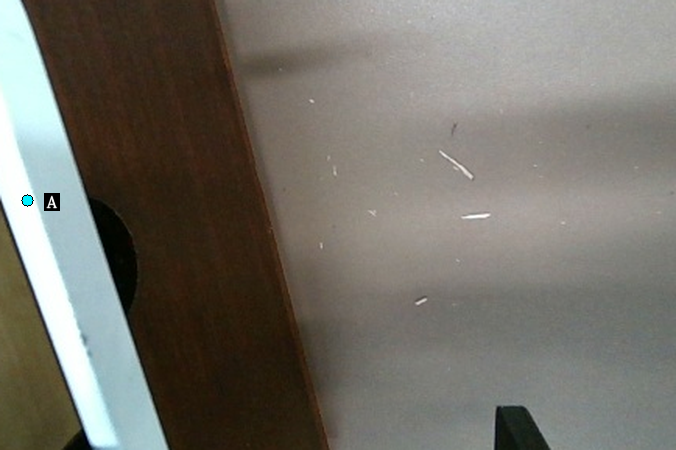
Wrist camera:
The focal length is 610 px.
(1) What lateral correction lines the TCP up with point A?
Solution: 0.050 metres to the left.
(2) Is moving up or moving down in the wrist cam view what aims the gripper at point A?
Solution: Up.
